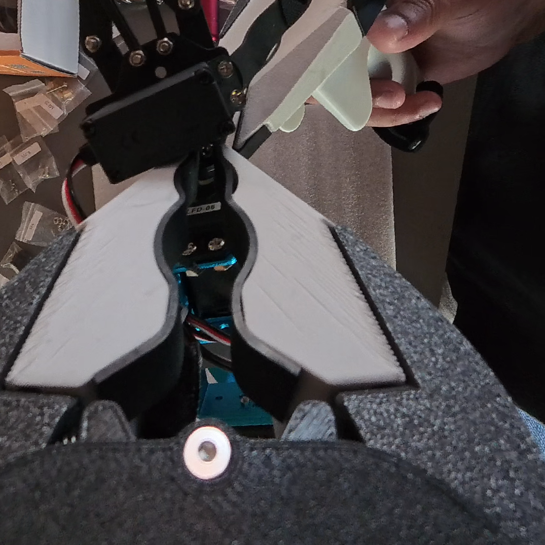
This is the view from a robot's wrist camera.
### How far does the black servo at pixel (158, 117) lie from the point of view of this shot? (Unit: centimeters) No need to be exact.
10 cm.

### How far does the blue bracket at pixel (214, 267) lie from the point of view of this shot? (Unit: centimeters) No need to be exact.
13 cm.

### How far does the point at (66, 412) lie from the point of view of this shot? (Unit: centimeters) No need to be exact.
6 cm.

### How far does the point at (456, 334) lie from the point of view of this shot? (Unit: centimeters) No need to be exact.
8 cm.

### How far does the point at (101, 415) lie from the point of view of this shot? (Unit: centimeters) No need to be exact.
6 cm.

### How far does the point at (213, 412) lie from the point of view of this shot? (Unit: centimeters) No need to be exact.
18 cm.

